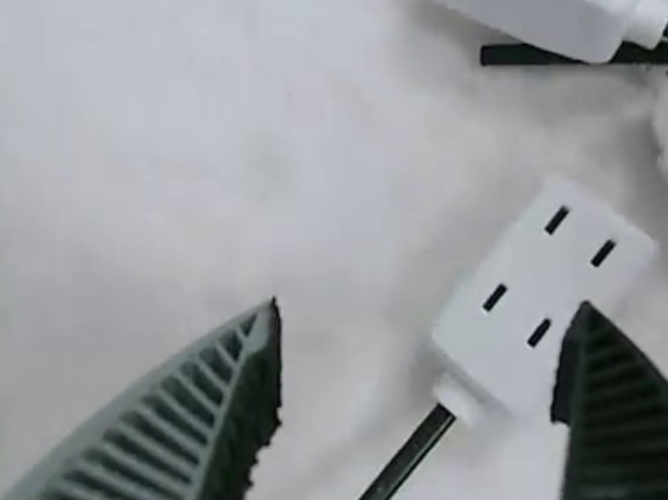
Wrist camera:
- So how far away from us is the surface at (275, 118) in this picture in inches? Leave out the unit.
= 8.5
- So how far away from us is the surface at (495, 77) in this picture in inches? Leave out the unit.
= 8.0
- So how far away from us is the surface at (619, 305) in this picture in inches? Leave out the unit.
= 7.4
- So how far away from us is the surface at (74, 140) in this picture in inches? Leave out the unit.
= 9.0
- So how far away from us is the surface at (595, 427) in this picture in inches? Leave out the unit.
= 4.2
